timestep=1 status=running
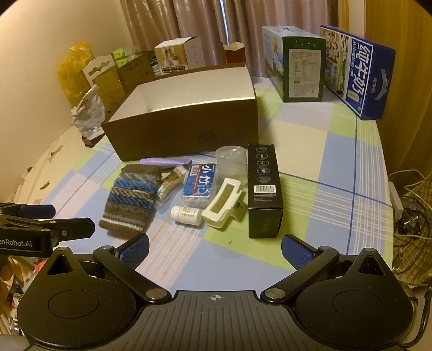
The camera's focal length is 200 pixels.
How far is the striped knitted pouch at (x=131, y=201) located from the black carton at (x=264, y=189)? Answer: around 22.7 centimetres
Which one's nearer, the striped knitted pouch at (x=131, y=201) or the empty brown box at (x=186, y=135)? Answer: the striped knitted pouch
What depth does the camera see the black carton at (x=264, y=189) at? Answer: around 25.4 centimetres
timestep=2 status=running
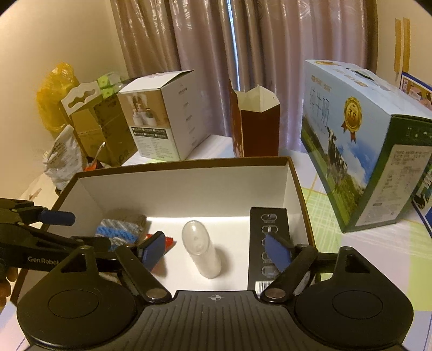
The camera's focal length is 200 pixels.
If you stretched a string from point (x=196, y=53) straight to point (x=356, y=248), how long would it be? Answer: around 136.5 centimetres
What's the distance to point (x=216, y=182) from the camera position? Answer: around 27.2 centimetres
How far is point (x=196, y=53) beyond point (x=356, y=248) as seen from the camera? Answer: around 88.4 centimetres
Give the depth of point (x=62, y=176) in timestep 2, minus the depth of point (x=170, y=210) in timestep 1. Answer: 52.9 centimetres
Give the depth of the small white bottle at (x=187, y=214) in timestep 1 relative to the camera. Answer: around 31.2 centimetres
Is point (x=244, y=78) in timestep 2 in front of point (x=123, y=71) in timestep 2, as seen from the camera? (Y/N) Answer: Y
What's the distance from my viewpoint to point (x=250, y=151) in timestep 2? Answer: around 33.6 centimetres
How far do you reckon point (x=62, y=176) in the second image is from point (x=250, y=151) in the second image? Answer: around 101.4 centimetres
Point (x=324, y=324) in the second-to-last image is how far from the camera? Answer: around 3.9 centimetres
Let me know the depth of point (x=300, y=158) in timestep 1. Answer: around 38.4 centimetres
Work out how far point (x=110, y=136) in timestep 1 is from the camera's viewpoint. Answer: around 41.0 centimetres
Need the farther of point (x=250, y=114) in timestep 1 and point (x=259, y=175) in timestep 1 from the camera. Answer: point (x=250, y=114) in timestep 1
